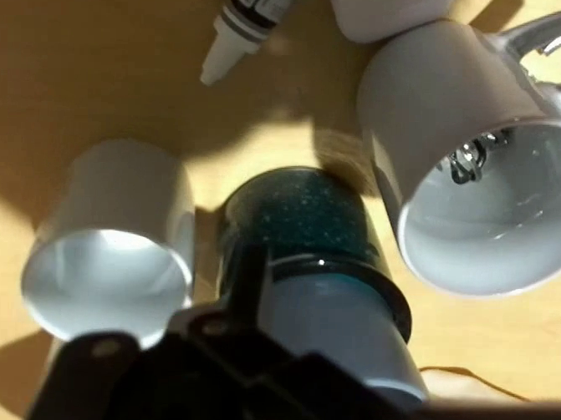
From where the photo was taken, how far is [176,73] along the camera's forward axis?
31.8cm

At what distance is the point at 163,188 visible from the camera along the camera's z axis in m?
0.315

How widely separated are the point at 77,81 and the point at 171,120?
50 mm

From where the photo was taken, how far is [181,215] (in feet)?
1.026

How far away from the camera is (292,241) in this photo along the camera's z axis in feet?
0.978

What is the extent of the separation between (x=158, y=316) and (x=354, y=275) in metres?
0.100

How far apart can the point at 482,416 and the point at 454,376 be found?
0.415m

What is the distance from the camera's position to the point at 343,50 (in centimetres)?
31.7

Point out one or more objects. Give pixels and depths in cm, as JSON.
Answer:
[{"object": "white cup", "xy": [417, 100], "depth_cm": 25.3}]

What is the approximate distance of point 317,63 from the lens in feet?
1.052

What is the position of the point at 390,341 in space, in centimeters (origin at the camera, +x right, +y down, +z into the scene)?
(4.8, 5.8, 26.9)

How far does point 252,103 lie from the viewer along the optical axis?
1.086 ft

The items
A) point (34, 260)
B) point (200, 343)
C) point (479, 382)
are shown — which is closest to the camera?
point (200, 343)

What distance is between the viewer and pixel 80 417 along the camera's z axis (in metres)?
0.091

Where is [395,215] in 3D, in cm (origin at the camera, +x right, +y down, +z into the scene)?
(4.5, 0.2, 23.5)

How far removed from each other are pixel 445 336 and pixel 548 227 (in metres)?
0.213

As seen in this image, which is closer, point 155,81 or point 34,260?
point 34,260

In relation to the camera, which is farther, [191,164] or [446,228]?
[191,164]
